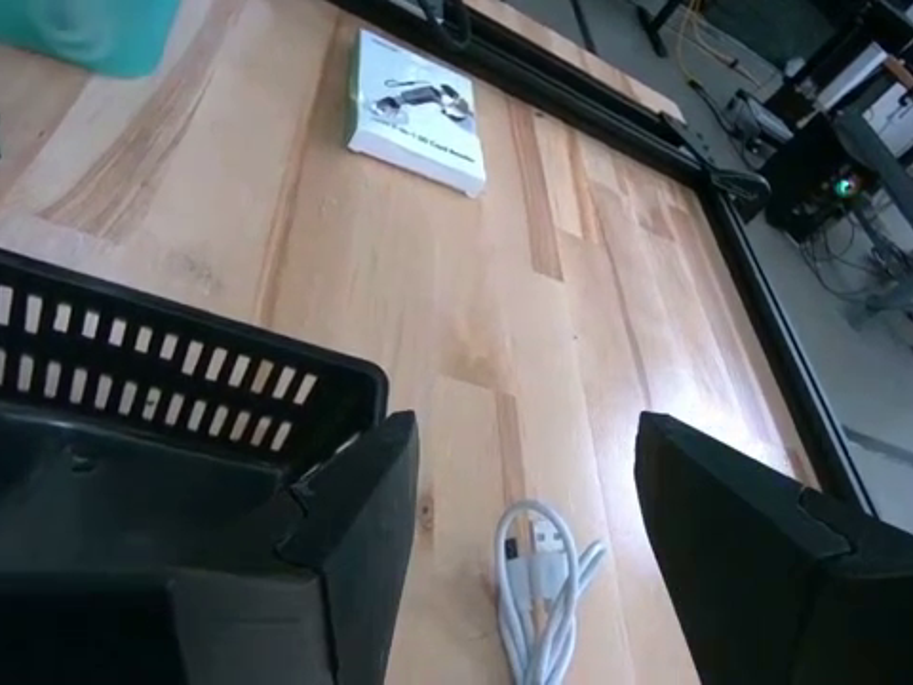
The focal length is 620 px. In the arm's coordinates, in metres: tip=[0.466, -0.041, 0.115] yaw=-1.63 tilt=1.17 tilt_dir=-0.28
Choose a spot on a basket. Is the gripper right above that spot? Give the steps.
Basket: at (2, 330)
Going straight down, the gripper lands at: (326, 646)
Error right in the picture ≈ -0.112 m
Error up in the picture ≈ 0.054 m
Picture right, in the arm's axes = (cos(yaw), sin(yaw)) = (cos(-1.63), sin(-1.63)) = (-0.059, -0.998)
Picture up, in the arm's axes = (-sin(yaw), cos(yaw)) = (0.998, -0.059)
Move = error right × picture right + error up × picture up = -0.112 × (-0.059, -0.998) + 0.054 × (0.998, -0.059) = (0.061, 0.109) m
New position = tip + move = (0.466, -0.041) + (0.061, 0.109) = (0.527, 0.068) m
Distance to move = √(0.061² + 0.109²) = 0.125 m
Lined up (within 0.02 m)? 0.125 ≥ 0.02, so no
